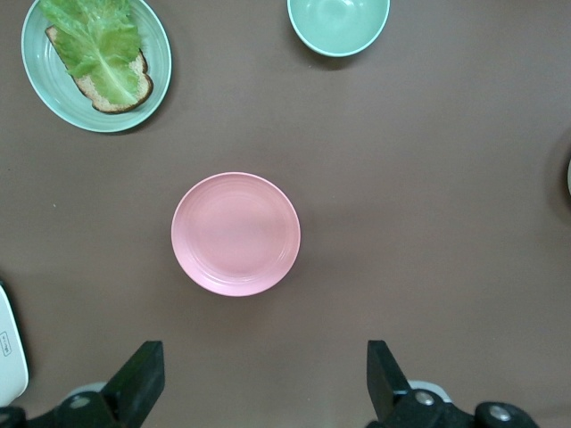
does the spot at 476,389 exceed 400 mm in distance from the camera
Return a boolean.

true

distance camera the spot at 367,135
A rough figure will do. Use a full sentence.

The photo places the spot at 367,135 at a depth of 535 mm.

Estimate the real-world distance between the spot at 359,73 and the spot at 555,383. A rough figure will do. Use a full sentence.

Going straight from the spot at 359,73 to the spot at 555,383 covers 671 mm.

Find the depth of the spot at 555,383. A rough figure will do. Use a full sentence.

Along the camera's viewing axis, the spot at 555,383 is 644 mm out.

